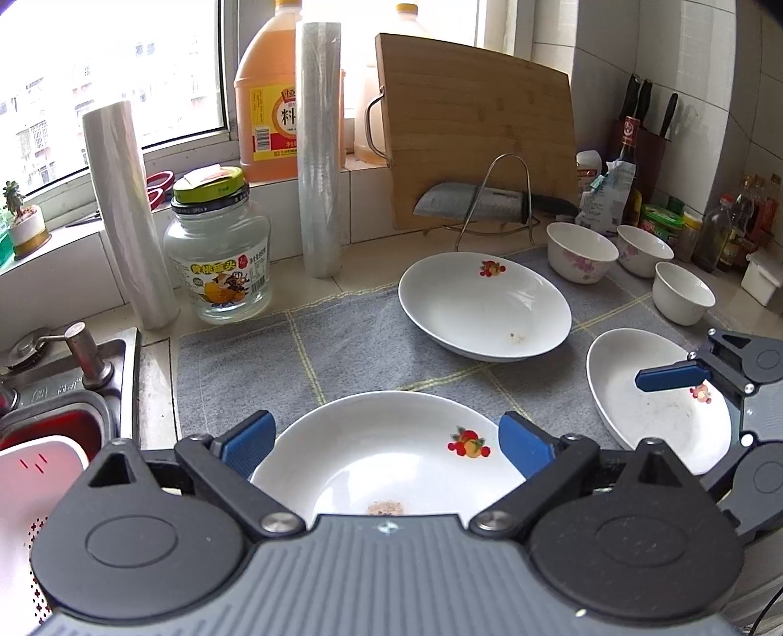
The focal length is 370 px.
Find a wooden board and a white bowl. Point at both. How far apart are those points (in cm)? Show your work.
Wooden board: pixel (458, 106), depth ≈ 39.5 cm
White bowl: pixel (488, 307), depth ≈ 38.9 cm
Offset across the image ≈ 25.9 cm
Depth offset = 39.5 − 38.9 = 0.6 cm
Total distance = √(offset across the image² + depth offset²) = √(25.9² + 0.6²) = 25.9 cm
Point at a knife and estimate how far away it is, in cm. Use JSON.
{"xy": [664, 129], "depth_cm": 51.0}
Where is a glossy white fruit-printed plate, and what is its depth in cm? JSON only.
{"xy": [691, 418], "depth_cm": 26.7}
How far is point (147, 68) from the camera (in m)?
0.331
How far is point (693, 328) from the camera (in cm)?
38.9
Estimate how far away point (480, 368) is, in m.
0.326
